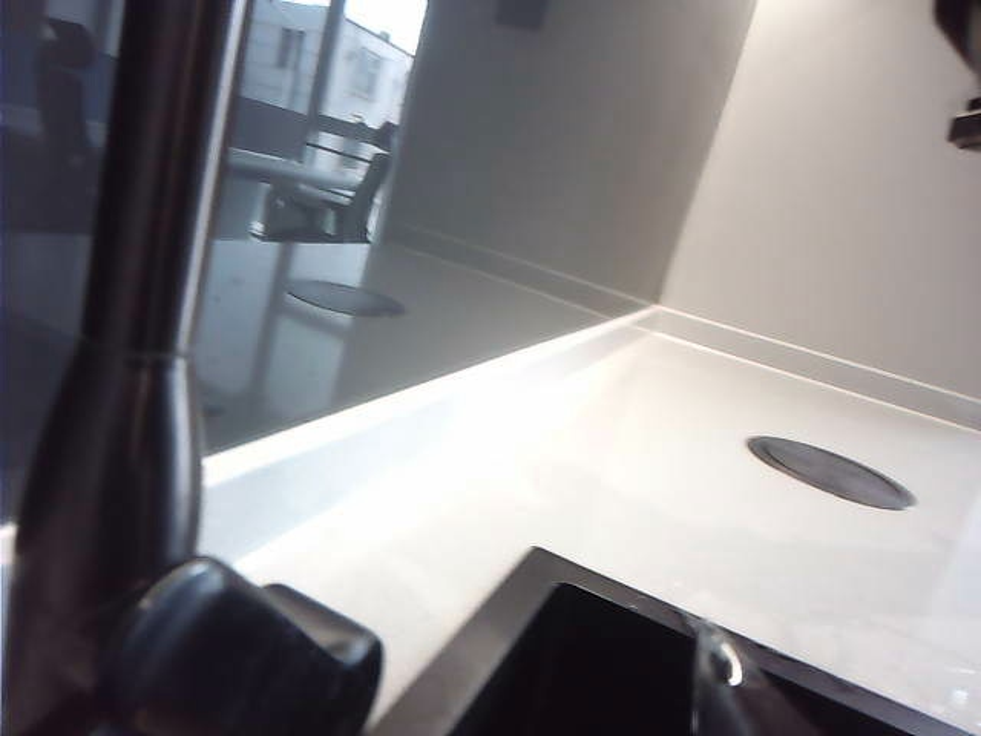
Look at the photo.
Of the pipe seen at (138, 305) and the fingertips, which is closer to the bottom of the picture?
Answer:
the fingertips
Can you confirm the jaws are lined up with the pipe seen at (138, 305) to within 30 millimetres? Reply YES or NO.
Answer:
NO
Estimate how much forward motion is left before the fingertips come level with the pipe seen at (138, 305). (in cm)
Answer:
~7.7 centimetres
